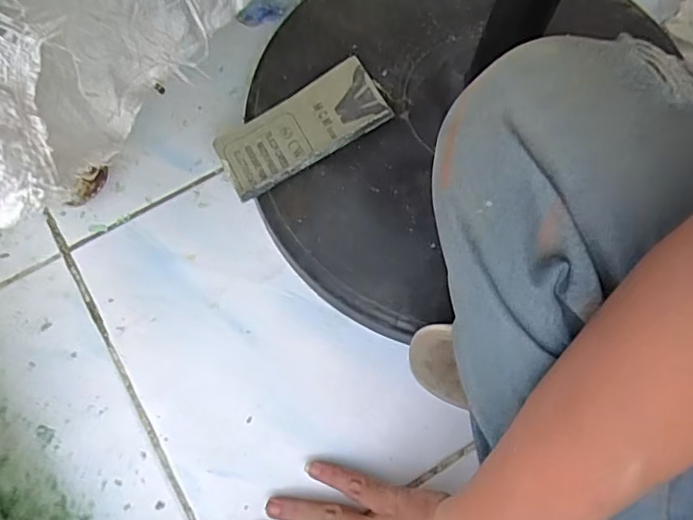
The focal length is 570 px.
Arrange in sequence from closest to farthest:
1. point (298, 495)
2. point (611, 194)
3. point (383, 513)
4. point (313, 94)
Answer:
point (611, 194) → point (383, 513) → point (298, 495) → point (313, 94)

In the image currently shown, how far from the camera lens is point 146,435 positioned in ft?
1.40

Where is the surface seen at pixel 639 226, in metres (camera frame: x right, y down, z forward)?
(0.136, -0.015, 0.265)

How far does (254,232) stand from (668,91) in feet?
1.04

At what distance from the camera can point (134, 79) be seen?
16.78 inches

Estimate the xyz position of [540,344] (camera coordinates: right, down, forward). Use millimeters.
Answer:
(97, 42, 286)

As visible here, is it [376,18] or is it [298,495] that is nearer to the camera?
[298,495]

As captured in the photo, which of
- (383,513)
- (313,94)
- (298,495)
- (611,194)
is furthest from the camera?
(313,94)

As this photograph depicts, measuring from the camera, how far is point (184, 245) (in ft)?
1.56

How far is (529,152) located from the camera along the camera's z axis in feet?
0.88

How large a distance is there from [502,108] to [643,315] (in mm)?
113

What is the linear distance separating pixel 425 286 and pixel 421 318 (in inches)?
0.95

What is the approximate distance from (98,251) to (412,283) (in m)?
0.26

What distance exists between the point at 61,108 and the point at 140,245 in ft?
0.43

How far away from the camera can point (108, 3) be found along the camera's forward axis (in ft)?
1.21

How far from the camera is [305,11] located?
1.716ft

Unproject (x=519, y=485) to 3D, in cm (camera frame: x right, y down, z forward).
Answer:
(8.1, 10.6, 26.8)

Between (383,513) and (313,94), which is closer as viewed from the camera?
(383,513)

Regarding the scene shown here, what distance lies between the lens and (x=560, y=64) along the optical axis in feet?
0.91

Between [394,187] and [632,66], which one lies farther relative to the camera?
[394,187]

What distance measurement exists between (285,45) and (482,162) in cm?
28.6

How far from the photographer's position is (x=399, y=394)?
434 mm

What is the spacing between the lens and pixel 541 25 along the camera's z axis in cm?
38.3
